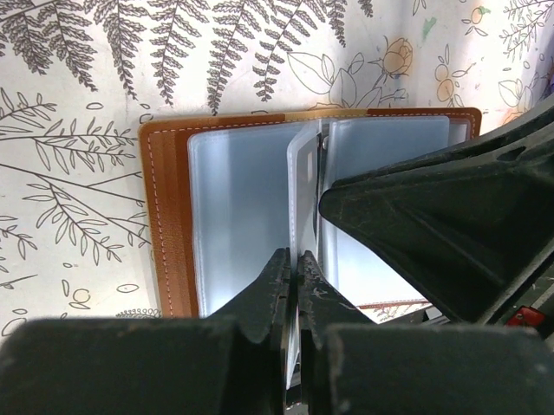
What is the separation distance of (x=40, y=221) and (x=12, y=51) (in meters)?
0.055

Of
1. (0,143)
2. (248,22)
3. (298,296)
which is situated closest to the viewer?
(298,296)

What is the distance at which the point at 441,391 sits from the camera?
2.9cm

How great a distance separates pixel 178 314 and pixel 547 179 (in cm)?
15.3

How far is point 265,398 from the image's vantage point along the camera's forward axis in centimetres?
5.8

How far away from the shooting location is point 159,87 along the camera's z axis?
13.8cm

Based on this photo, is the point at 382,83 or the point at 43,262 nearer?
the point at 43,262

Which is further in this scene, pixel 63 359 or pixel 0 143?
pixel 0 143

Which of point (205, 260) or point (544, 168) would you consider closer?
point (544, 168)

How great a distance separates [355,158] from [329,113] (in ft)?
0.078

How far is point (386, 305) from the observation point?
0.216 m

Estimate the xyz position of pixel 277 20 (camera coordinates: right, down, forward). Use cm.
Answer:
(0.0, -7.5, 14.9)

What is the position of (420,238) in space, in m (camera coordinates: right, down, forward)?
(0.056, 0.012, 0.142)

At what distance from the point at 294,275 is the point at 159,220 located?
2.48 inches

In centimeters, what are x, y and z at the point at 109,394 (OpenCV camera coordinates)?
(-1.3, 1.5, 3.0)

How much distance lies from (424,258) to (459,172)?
0.124 ft

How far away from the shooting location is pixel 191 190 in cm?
14.9

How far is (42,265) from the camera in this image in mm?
139

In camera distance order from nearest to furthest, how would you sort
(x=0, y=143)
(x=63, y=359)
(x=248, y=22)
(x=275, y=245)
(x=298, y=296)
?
(x=63, y=359) → (x=298, y=296) → (x=0, y=143) → (x=248, y=22) → (x=275, y=245)

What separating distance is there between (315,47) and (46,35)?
98mm

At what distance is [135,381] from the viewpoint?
31 millimetres

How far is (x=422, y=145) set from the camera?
17.8cm

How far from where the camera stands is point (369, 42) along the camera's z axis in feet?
0.559
